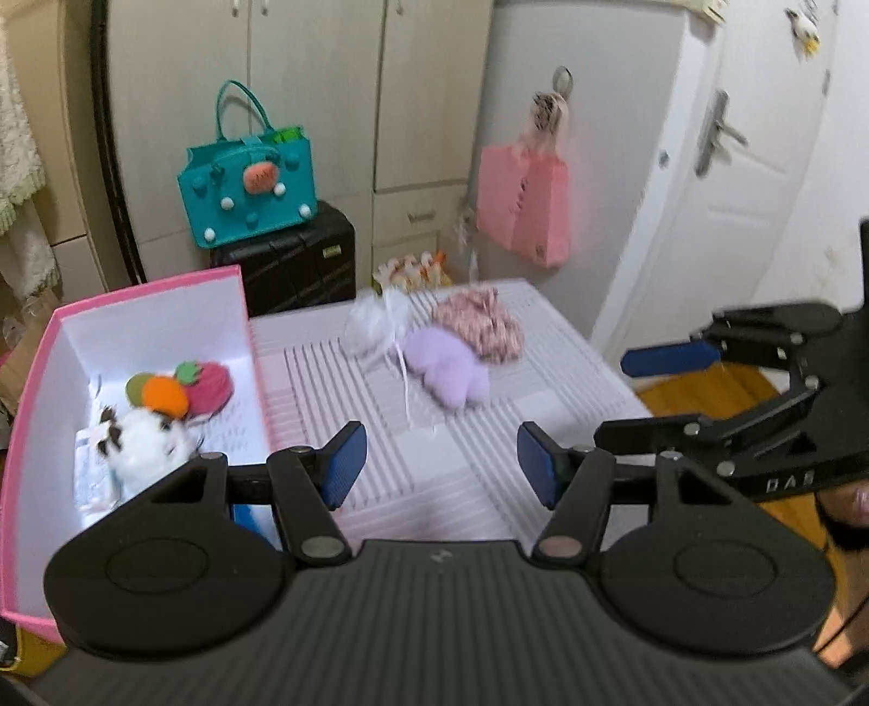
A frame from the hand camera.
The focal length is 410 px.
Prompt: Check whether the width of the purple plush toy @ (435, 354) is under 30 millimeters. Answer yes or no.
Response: No.

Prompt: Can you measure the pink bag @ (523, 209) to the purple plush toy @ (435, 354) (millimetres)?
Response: They're about 731 millimeters apart.

